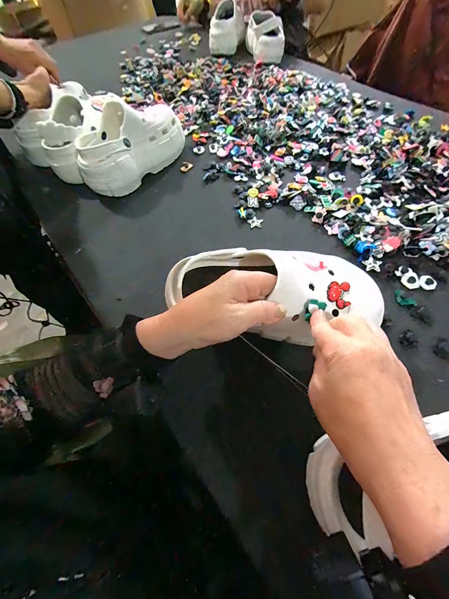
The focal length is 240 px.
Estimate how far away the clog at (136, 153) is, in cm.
49.3
